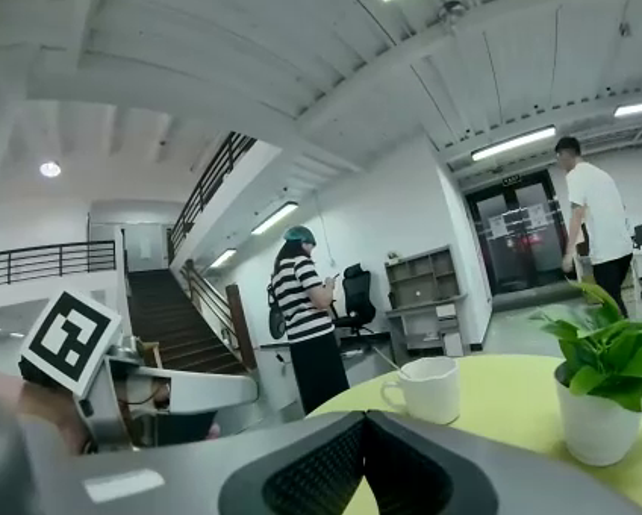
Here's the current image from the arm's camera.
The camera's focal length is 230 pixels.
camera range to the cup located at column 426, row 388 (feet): 0.9
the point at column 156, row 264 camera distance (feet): 21.0
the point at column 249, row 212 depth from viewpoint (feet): 12.9
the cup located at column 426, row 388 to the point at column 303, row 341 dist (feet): 3.5
